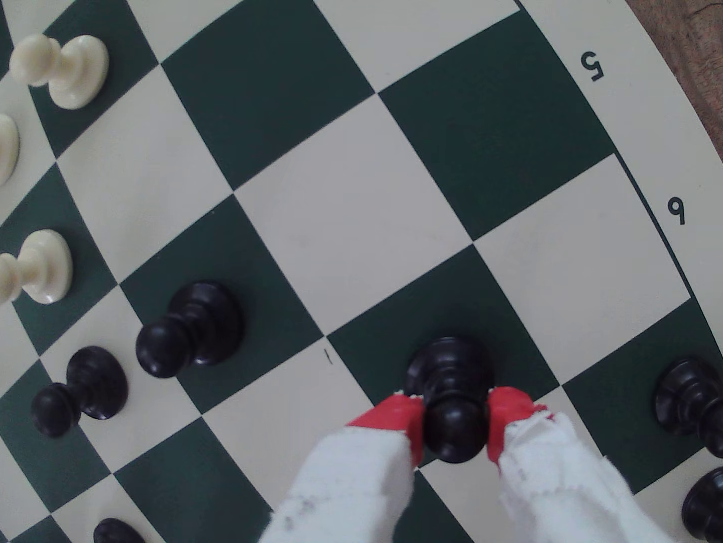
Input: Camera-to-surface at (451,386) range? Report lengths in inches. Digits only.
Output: 4.3
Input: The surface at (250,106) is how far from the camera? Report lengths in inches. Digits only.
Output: 4.9
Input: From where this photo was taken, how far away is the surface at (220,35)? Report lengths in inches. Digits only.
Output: 4.8
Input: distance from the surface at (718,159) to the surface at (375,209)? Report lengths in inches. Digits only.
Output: 3.0
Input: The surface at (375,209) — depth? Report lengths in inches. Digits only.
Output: 4.9
